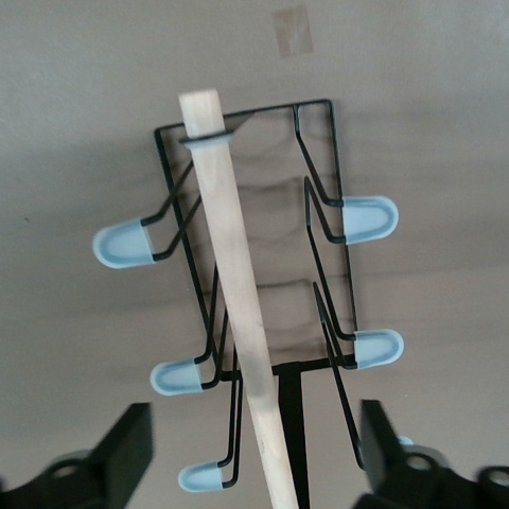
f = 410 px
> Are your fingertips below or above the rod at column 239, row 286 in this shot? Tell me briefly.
The fingertips appear below the rod at column 239, row 286 in the shot.
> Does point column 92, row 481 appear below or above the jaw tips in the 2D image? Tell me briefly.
Point column 92, row 481 appears below the jaw tips in the 2D image.
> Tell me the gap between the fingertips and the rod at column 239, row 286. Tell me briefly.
It measures 5.2 centimetres.
